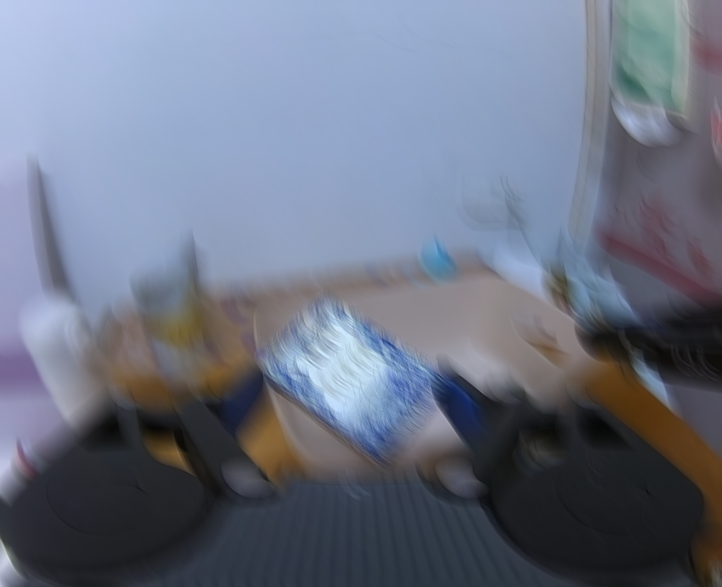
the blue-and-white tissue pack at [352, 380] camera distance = 14 centimeters
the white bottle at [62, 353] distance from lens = 21 centimeters
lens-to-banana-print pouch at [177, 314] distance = 39 centimeters
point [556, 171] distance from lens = 75 centimeters
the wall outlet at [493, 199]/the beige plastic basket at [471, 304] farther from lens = The wall outlet
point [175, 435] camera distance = 9 centimeters
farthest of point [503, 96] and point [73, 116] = Point [503, 96]
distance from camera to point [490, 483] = 6 centimeters
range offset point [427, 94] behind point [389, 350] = 44 centimeters
